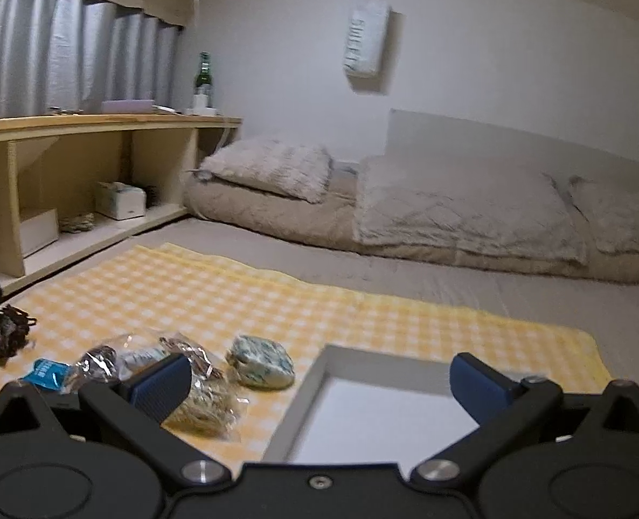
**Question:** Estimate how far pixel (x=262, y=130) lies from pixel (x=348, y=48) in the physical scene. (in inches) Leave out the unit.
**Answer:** 18.5

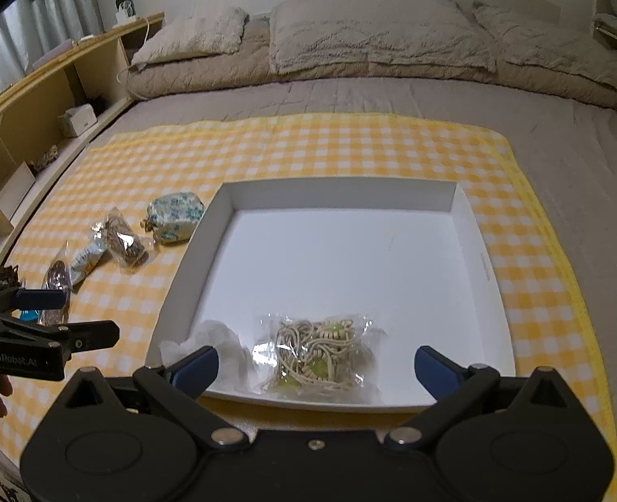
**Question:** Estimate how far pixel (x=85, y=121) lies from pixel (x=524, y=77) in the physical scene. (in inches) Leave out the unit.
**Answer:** 56.7

